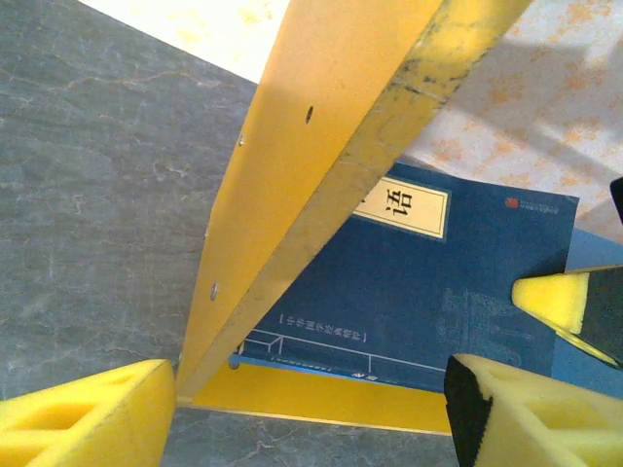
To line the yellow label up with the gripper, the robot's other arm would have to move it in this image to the left.
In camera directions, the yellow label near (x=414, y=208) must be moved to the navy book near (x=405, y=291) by 1.0 cm to the left, 4.8 cm down and 1.8 cm back.
